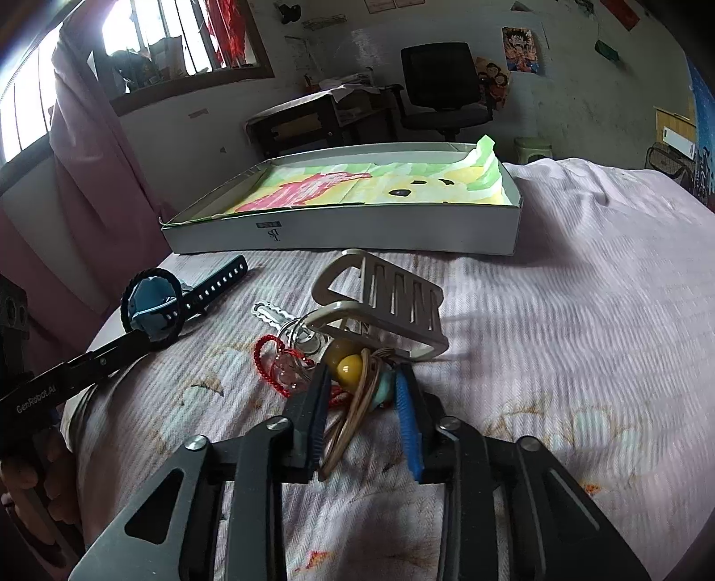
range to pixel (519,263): 0.17 metres
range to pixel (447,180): 0.29 metres
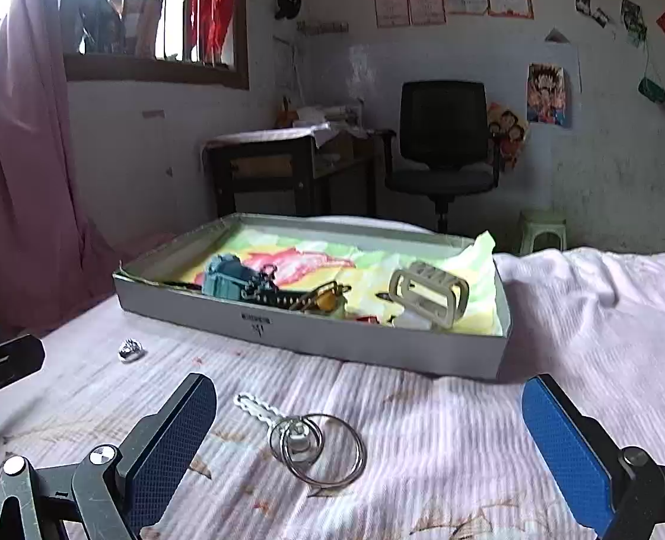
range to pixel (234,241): 0.49 metres
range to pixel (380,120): 2.02 metres
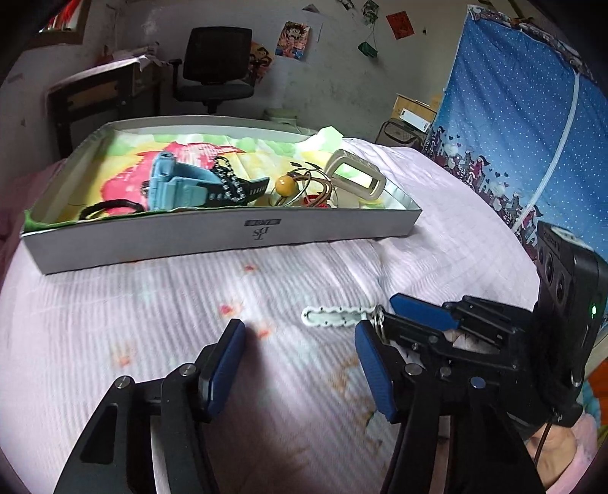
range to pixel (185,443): 0.04 metres
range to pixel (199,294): 0.12 metres
